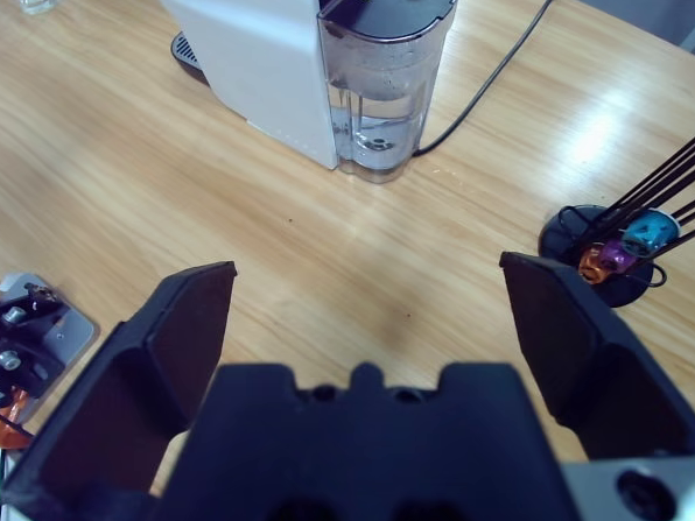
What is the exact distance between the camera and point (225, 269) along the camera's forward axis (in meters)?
0.114

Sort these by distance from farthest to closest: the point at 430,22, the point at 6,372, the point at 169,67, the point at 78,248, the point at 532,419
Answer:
the point at 169,67
the point at 78,248
the point at 6,372
the point at 430,22
the point at 532,419

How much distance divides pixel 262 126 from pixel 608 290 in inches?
15.88

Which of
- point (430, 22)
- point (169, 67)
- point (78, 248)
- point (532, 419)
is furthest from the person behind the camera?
point (169, 67)

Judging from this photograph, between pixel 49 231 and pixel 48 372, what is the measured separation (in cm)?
15.7

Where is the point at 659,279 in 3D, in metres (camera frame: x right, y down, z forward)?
(0.314, 0.018, 0.329)

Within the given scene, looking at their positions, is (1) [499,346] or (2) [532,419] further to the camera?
(1) [499,346]

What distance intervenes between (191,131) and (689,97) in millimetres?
612

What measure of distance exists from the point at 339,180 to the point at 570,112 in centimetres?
28.9

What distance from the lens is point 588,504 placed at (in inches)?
1.56

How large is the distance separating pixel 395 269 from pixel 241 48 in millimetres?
241

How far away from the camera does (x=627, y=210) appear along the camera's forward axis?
0.864ft

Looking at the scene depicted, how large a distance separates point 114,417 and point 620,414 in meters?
0.100

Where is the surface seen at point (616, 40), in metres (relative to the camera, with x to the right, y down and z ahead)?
(0.355, -0.292, 0.447)

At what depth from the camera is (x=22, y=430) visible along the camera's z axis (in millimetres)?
290

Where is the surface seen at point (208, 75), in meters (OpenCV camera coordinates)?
(-0.151, -0.202, 0.398)

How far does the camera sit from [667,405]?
0.179 feet

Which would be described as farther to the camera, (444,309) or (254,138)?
(254,138)

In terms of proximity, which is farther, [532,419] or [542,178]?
[542,178]

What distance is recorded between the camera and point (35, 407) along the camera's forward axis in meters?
0.316

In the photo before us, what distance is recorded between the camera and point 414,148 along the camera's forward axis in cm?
38.2

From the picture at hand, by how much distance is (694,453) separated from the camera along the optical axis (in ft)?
0.156

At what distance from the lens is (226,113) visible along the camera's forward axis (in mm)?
435
